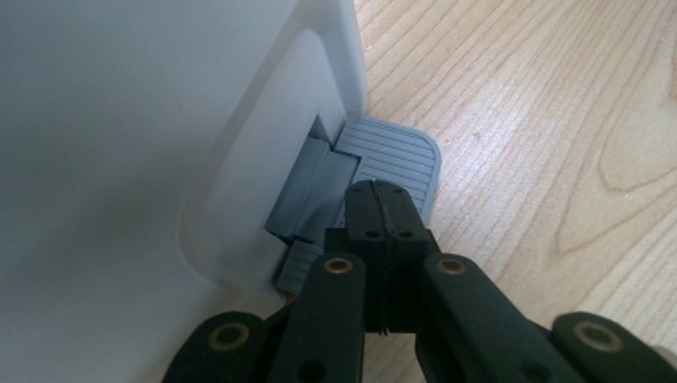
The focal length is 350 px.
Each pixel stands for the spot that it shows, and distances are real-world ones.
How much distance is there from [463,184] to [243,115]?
8.5 cm

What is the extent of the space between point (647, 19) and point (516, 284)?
4.62 inches

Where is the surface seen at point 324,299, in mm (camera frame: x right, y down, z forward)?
(-2, 19, 60)

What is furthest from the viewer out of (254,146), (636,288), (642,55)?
(642,55)

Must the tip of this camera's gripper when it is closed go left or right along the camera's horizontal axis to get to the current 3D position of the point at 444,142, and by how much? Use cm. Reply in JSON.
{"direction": "right", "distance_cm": 3.1}

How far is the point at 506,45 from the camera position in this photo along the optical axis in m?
0.143

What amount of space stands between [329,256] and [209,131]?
0.034 meters

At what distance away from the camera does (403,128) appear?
0.414 ft

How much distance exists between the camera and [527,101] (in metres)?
0.132

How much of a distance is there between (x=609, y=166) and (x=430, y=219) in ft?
0.204

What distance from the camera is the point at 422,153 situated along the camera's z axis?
12.2 cm

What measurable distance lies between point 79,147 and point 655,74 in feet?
0.566

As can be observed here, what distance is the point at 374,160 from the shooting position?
123 millimetres

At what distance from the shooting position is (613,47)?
13.2cm

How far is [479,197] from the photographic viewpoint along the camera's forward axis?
122mm

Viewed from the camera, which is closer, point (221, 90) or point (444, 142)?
point (221, 90)

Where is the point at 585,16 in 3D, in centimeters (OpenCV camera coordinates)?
(10.0, -7.1, 14.0)

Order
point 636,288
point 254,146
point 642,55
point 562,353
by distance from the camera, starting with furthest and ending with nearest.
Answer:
point 642,55 → point 636,288 → point 254,146 → point 562,353

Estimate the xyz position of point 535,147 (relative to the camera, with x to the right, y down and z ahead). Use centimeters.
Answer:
(7.1, -1.6, 12.4)

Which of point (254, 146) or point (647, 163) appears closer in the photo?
point (254, 146)

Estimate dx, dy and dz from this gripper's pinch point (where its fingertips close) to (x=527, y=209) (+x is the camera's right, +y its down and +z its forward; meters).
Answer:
(0.054, -0.001, 0.003)

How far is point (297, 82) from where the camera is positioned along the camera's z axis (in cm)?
8.6

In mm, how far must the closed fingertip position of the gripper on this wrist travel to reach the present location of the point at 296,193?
26

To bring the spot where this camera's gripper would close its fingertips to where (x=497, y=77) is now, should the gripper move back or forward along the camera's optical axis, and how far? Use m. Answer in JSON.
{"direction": "forward", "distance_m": 0.025}

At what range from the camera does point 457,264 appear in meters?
0.072

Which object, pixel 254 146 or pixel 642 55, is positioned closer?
pixel 254 146
